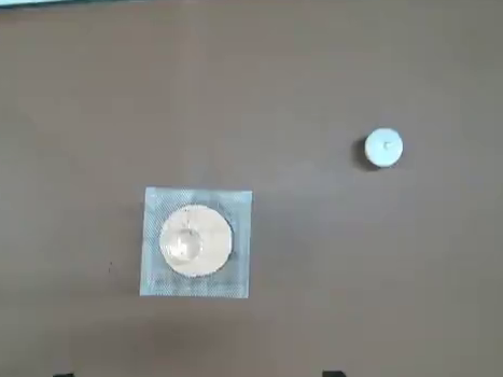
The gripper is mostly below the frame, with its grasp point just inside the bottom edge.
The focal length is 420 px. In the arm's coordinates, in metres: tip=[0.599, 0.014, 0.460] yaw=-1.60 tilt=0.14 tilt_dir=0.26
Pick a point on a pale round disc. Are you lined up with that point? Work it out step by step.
Pale round disc: pixel (195, 233)
Where the gripper would land: (231, 279)
Offset right in the image ≈ -0.041 m
Offset up in the image ≈ 0.055 m
Image right, in the arm's axes = (cos(yaw), sin(yaw)) = (cos(-1.60), sin(-1.60)) = (-0.029, -1.000)
Image up, in the arm's axes = (-sin(yaw), cos(yaw)) = (1.000, -0.029)
Move = offset right × image right + offset up × image up = -0.041 × (-0.029, -1.000) + 0.055 × (1.000, -0.029) = (0.056, 0.039) m
New position = tip + move = (0.599, 0.014) + (0.056, 0.039) = (0.655, 0.053) m
Distance to move = √(0.056² + 0.039²) = 0.068 m
Lined up (within 0.02 m)? 0.068 ≥ 0.02, so no
